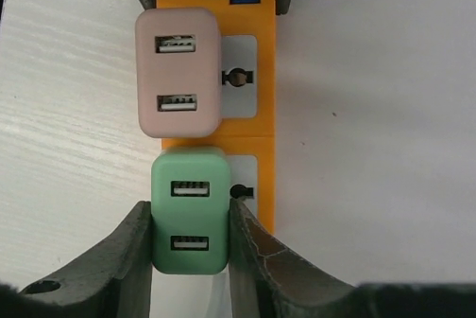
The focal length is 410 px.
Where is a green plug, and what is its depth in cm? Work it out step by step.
Location: (191, 186)
Edge pixels: (190, 148), (190, 273)
Apparent size = 273 - 148 = 125 px
Physical size ≈ 4.0 cm
Depth = focal length · physical size / apparent size = 410 · 4.0 / 125 = 13.1 cm
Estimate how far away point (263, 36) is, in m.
0.166
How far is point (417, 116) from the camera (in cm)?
19.8
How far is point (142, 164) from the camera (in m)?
0.210
